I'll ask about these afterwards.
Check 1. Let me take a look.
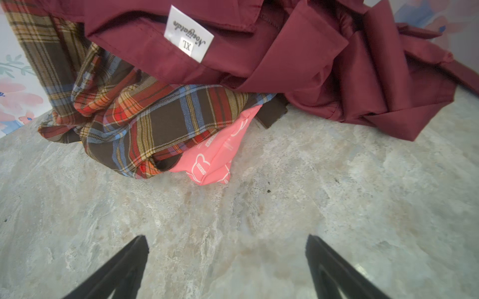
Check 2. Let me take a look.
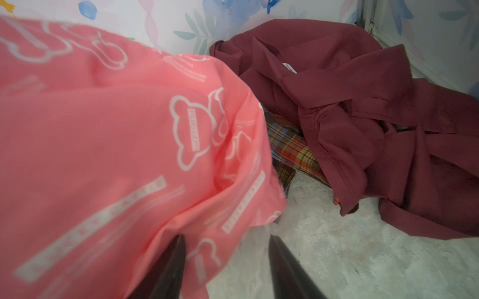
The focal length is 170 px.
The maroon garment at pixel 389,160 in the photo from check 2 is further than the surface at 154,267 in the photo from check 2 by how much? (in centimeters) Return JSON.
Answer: {"estimate_cm": 14.4}
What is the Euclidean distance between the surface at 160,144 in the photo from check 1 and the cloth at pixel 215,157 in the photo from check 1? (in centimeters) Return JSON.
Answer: {"estimate_cm": 6.1}
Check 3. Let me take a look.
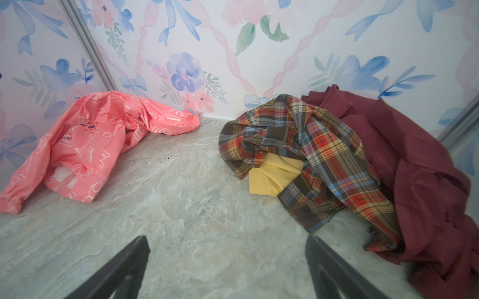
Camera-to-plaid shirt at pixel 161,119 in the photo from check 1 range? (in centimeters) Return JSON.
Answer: {"estimate_cm": 18.9}
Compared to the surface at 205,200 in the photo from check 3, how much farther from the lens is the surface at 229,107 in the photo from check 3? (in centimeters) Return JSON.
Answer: {"estimate_cm": 23.3}
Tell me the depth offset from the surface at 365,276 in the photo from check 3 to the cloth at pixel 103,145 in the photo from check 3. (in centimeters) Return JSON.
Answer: {"estimate_cm": 17.0}
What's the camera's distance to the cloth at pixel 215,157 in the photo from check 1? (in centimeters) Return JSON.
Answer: {"estimate_cm": 19.2}
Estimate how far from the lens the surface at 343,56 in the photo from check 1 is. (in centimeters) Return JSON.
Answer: {"estimate_cm": 20.3}
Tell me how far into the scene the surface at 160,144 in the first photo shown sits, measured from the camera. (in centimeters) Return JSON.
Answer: {"estimate_cm": 18.3}
